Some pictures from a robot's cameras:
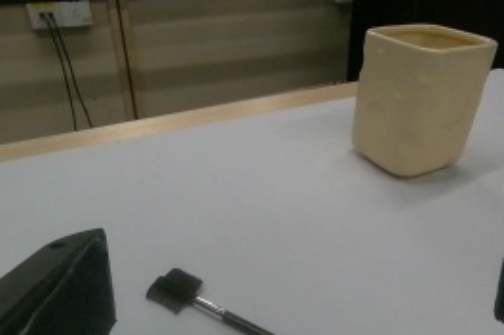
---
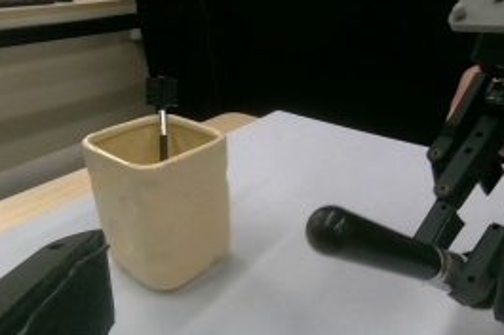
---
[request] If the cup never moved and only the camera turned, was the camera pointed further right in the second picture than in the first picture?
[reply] yes
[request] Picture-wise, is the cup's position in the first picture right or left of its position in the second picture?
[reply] right
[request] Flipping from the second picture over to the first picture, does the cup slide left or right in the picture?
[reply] right
